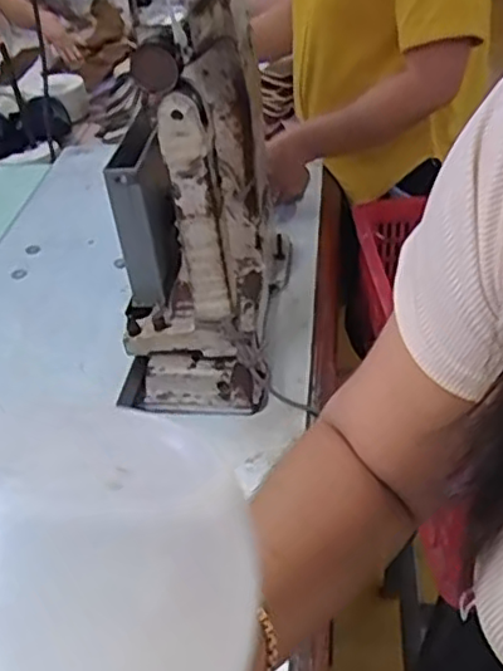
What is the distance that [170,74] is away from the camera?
649 millimetres

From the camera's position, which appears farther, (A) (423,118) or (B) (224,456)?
(A) (423,118)

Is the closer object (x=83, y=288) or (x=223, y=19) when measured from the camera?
(x=223, y=19)

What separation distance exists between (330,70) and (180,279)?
444 mm

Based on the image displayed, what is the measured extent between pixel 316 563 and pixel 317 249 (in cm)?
79.4

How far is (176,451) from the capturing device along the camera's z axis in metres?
0.785

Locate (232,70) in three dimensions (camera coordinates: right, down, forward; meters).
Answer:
(-0.022, -0.295, 0.822)

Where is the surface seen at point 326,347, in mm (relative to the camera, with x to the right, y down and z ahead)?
(91, 15, 897)

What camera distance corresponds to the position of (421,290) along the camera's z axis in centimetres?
30.8

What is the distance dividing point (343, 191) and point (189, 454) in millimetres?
606

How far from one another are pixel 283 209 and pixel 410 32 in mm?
309

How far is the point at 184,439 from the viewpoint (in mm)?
794

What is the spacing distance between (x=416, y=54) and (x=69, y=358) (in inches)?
24.90

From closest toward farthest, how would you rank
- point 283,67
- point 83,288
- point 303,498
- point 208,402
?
point 303,498
point 208,402
point 83,288
point 283,67

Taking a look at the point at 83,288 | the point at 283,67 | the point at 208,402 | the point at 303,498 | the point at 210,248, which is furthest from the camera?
the point at 283,67

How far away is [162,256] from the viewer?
0.995 meters

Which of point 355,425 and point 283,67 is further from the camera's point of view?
point 283,67

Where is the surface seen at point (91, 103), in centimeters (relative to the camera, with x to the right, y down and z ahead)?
(-34.5, -49.9, 159.0)

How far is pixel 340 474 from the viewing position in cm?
36.0

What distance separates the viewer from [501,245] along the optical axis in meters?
0.257

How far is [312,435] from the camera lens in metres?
0.401

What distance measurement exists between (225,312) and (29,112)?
858 mm

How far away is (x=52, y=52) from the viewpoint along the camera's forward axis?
69.53 inches
